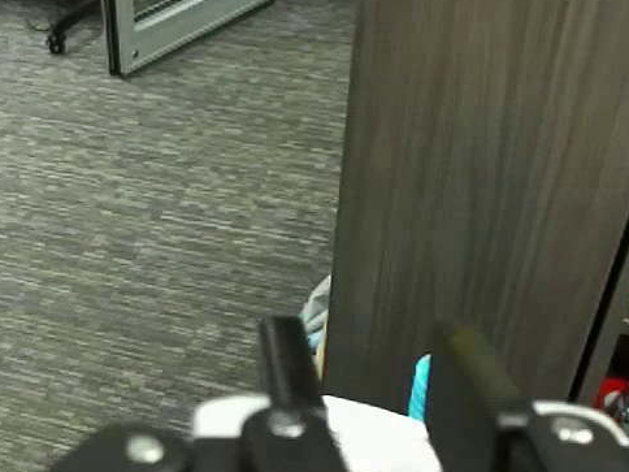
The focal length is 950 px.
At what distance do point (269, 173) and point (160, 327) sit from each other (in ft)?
3.05

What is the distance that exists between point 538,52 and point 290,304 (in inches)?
75.22

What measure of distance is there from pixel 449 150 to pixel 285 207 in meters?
2.16

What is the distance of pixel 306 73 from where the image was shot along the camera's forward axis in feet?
14.04

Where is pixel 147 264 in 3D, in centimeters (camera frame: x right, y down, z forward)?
(-55.6, 9.5, 312.3)

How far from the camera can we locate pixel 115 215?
3.35 meters

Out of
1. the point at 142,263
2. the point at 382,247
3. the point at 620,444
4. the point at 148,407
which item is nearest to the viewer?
the point at 620,444

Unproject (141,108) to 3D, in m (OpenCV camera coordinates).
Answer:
(-0.731, -0.535, 3.975)

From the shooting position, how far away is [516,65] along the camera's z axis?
1195 millimetres

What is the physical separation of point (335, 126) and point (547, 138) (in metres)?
2.69

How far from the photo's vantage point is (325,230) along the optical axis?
3.33 meters

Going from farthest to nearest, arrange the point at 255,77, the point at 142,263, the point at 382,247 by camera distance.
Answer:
the point at 255,77 > the point at 142,263 > the point at 382,247

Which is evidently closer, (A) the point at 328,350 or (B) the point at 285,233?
(A) the point at 328,350

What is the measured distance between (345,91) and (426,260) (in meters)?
2.81

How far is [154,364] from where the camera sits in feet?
9.04

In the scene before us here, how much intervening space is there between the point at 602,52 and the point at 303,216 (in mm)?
2277

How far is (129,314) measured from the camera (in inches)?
115.21

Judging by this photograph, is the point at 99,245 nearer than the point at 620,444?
No

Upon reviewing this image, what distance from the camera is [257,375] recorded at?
9.031 feet

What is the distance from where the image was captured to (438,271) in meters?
1.44

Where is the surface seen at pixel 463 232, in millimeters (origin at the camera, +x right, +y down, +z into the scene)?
(206, -4, 1380)

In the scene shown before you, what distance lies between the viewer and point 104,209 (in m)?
3.37

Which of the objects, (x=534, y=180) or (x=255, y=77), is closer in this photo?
(x=534, y=180)
